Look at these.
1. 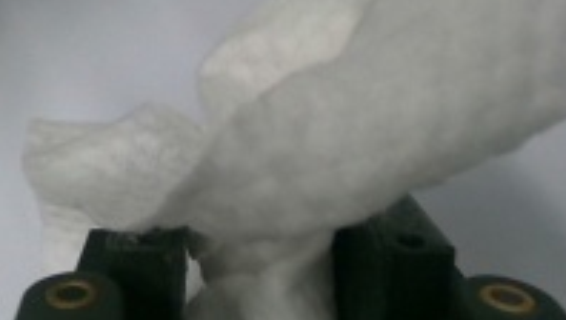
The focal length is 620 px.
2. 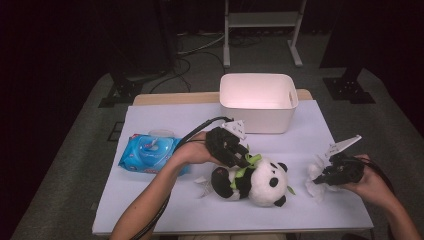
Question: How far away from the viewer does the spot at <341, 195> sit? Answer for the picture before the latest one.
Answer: 73 mm.

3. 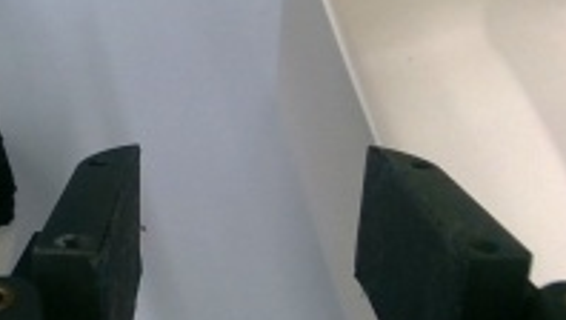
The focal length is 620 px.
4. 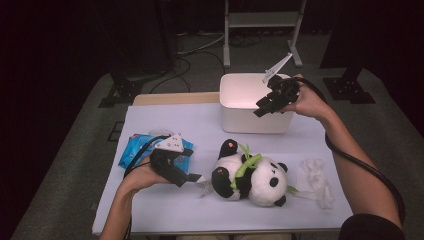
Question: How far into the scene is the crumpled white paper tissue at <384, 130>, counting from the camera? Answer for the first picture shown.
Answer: 69 mm.

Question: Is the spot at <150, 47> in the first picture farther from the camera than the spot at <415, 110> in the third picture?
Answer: No.

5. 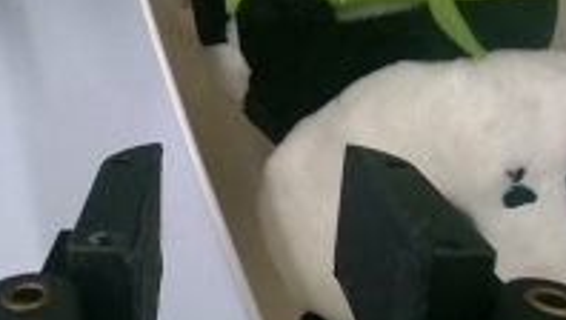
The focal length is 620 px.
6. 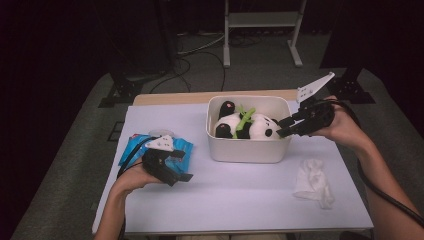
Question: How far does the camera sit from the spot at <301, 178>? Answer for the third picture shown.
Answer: 294 mm.

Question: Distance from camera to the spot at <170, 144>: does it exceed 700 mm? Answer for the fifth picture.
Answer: No.

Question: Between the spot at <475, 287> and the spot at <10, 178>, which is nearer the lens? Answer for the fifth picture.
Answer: The spot at <475, 287>.

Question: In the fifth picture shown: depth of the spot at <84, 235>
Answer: 74 mm.

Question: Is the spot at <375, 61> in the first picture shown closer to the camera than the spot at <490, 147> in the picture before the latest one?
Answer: Yes.

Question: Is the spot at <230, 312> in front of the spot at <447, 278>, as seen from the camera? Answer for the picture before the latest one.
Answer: No.

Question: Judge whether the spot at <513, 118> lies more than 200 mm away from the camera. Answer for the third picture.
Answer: Yes.

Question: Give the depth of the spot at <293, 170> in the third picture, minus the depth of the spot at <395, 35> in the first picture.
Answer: 227 mm.

